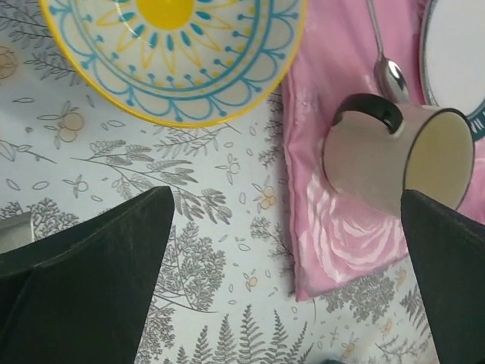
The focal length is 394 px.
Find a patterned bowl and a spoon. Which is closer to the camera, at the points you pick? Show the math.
Patterned bowl: at (168, 7), depth ≈ 20.7 cm
Spoon: at (372, 7), depth ≈ 32.5 cm
Comparison: 20.7 < 32.5
Answer: patterned bowl
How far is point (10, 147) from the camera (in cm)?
19.4
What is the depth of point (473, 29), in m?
0.41
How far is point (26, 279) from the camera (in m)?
0.07
